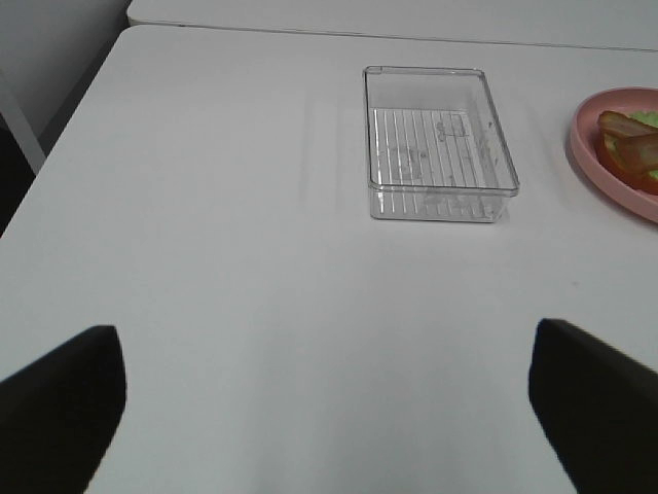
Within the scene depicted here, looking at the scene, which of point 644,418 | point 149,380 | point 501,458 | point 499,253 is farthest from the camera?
point 499,253

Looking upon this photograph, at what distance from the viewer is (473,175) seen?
52.1cm

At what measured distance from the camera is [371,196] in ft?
1.54

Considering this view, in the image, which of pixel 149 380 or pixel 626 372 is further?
pixel 149 380

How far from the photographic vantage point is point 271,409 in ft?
1.16

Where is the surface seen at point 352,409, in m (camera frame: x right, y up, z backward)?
(0.018, -0.128, -0.355)

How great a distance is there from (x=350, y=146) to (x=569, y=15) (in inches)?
17.51

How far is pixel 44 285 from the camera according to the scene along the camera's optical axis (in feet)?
1.36

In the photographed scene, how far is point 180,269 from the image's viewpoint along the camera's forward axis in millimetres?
430

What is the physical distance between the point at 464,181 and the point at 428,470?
0.28 meters

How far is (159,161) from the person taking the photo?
518 millimetres

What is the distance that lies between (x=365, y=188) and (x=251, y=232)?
122 mm

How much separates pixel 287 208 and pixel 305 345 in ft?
0.47

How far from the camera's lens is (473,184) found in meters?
0.51

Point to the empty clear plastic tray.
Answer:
(412, 154)

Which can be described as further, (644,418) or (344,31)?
(344,31)

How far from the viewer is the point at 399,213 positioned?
0.47 metres

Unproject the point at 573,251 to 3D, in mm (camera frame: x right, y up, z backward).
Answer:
(221, -24, -458)
